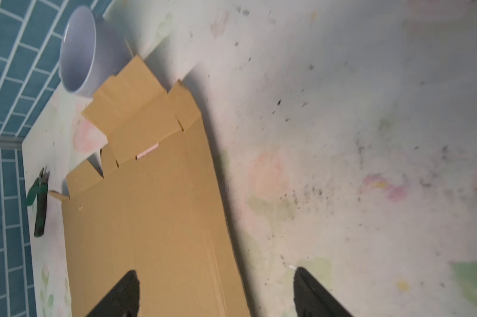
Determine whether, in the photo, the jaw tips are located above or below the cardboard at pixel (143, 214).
The jaw tips appear below the cardboard at pixel (143, 214) in the photo.

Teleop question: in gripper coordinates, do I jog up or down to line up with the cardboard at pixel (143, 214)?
Shift down.

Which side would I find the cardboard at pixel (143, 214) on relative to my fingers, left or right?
Left!

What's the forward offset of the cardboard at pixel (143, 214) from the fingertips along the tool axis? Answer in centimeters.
That'd be 19.4 centimeters.

